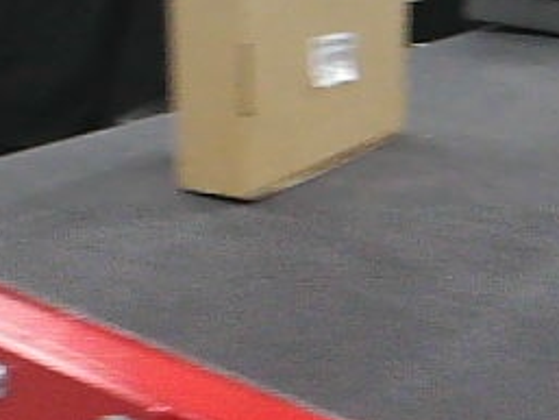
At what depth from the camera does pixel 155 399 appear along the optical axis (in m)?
0.43

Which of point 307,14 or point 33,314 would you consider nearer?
point 33,314

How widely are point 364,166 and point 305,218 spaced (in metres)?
0.12

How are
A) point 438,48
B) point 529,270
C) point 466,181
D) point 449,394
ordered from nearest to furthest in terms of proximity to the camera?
1. point 449,394
2. point 529,270
3. point 466,181
4. point 438,48

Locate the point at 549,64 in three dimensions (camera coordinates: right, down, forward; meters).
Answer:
(0.267, -0.144, 1.071)

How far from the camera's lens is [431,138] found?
0.83 m

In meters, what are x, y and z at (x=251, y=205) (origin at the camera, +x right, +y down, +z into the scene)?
(-0.017, -0.002, 0.673)

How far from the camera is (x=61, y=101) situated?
5.318ft

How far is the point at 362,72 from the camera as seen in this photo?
2.513ft

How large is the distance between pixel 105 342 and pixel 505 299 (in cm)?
20.7

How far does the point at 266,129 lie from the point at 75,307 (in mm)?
197

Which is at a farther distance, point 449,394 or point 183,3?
point 183,3

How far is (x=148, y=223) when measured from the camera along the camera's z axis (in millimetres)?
641

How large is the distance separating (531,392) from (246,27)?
290 mm

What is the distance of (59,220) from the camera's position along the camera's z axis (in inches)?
25.29

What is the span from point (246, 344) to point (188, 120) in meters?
0.21

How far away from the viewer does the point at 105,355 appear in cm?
46.8

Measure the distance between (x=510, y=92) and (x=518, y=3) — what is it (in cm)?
22.0

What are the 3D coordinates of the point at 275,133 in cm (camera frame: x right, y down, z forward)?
(-0.2, -4.8, 68.5)

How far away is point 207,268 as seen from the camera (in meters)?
0.58

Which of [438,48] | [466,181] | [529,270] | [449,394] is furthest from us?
[438,48]

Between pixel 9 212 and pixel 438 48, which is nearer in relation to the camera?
pixel 9 212

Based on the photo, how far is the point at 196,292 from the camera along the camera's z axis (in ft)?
1.81
